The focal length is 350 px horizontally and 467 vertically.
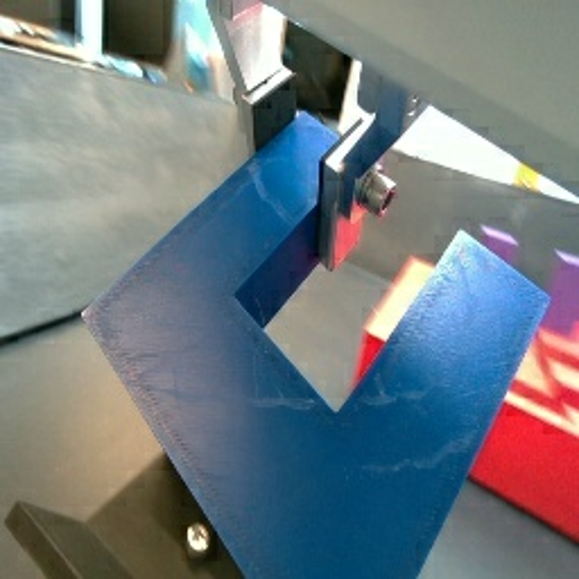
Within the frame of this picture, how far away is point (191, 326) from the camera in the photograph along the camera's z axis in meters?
0.104

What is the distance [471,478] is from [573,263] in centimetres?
20.2

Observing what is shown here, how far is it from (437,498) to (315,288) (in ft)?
1.257

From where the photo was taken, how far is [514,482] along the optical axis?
0.765 feet

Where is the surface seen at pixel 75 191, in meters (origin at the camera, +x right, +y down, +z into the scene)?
(-0.196, -0.070, 0.331)

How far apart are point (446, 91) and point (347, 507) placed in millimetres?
70

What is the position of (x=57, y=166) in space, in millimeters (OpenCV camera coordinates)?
(-210, -86, 325)

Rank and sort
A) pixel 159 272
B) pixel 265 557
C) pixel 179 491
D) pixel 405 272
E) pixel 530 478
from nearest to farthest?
pixel 265 557 → pixel 159 272 → pixel 179 491 → pixel 530 478 → pixel 405 272

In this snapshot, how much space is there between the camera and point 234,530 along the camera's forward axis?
0.269ft

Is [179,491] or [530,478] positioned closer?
[179,491]

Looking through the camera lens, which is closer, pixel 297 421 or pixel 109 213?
pixel 297 421

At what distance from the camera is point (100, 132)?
37.7 cm

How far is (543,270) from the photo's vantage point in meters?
0.467

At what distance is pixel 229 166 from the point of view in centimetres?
54.6

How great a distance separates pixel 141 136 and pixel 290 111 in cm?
34.4

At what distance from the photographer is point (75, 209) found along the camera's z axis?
32.4 centimetres

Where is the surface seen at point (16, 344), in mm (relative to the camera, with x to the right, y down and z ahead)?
(-196, 31, 257)

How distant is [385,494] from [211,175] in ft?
1.525

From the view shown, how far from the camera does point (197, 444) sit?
9.0 centimetres

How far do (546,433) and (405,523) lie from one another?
196 mm

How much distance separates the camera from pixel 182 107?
503mm

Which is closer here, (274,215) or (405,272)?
(274,215)

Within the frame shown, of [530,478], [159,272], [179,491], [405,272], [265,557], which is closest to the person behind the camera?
[265,557]
